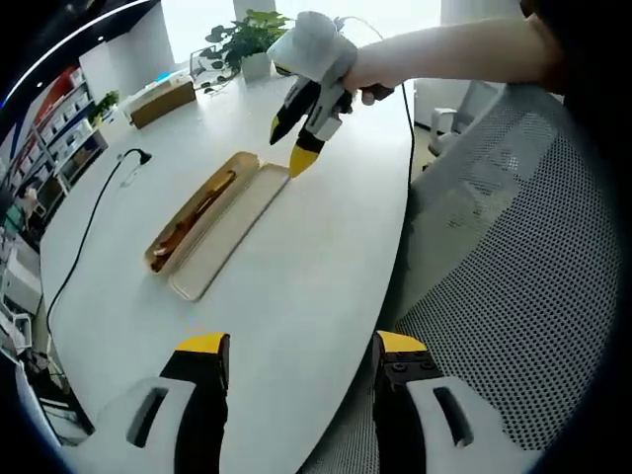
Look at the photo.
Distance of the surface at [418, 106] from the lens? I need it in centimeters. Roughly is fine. 172
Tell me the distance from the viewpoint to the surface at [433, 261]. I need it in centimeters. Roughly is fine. 20
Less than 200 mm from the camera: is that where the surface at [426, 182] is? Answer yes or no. no
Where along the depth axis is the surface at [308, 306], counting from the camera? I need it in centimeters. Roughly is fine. 21
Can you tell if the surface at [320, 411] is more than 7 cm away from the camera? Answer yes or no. yes
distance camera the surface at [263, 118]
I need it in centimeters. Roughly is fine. 45
